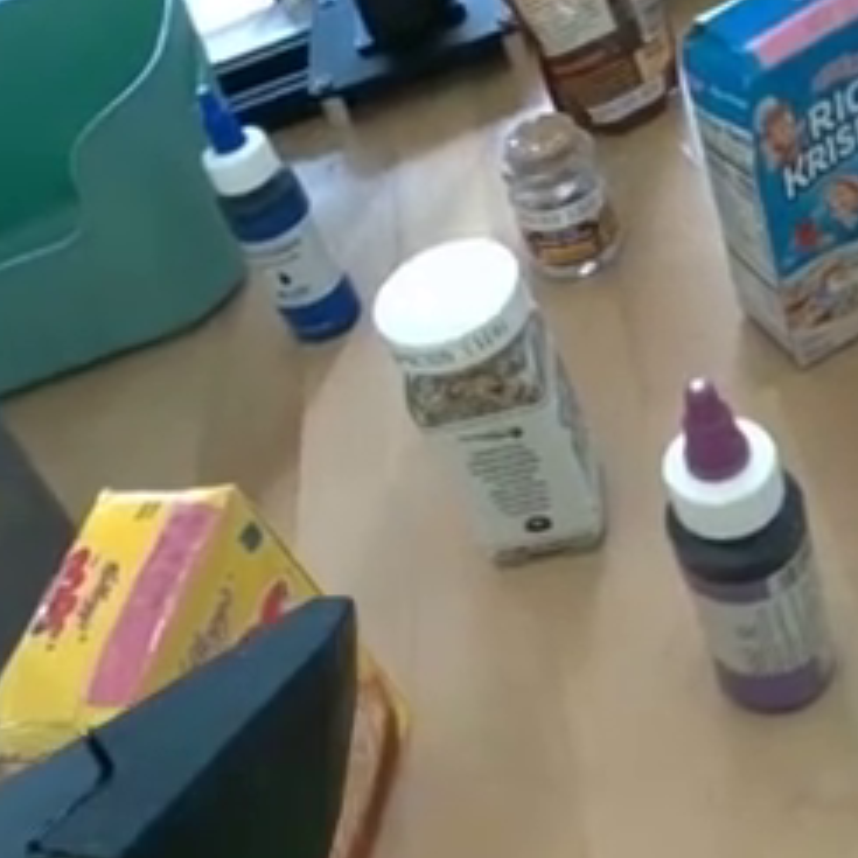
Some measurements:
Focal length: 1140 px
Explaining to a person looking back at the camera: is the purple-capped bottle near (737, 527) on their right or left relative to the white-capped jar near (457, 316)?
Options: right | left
left
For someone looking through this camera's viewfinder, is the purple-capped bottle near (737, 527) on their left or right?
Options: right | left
right
